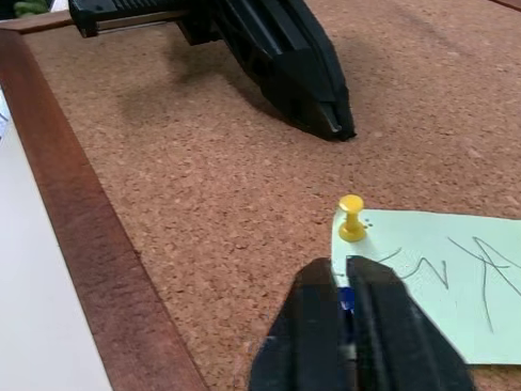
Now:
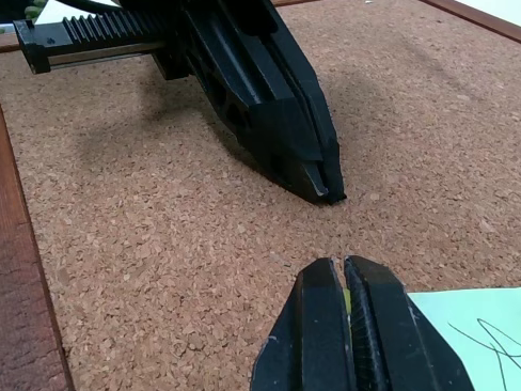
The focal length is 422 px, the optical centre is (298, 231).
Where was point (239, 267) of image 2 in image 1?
[269, 190]
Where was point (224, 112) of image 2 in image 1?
[247, 67]
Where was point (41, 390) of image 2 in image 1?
[124, 277]
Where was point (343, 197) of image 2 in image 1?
[353, 134]
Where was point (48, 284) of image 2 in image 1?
[114, 208]
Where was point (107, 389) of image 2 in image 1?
[175, 276]
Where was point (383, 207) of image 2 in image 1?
[386, 142]
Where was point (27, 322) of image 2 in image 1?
[104, 232]
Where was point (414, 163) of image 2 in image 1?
[411, 108]
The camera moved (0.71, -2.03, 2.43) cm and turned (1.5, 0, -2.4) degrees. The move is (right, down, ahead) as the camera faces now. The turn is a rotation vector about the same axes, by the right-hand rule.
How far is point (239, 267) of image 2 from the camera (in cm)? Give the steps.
Match in image 1: (269, 190)
Lens distortion: small
Without the rotation = (269, 190) rotated by (-1.5, 0, 2.4) degrees = (271, 200)
Shift in y = 200 - 267 = -67 px
Pixels from centre = 200 - 231 = -31 px
Depth = (focal length * move down - pixels from centre * move ahead) / shift = (422 * (-2.03) - (-31) * 2.43) / (-67) = (-856.66 - (-75.33)) / (-67) = -781.33 / (-67) = 11.7 cm
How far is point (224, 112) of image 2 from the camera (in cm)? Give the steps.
Match in image 1: (247, 67)
Lens distortion: small
Without the rotation = (247, 67) rotated by (-1.5, 0, 2.4) degrees = (254, 78)
Shift in y = 78 - 112 = -34 px
Pixels from centre = 78 - 231 = -153 px
Depth = (focal length * move down - pixels from centre * move ahead) / shift = (422 * (-2.03) - (-153) * 2.43) / (-34) = (-856.66 - (-371.79)) / (-34) = -484.87 / (-34) = 14.3 cm
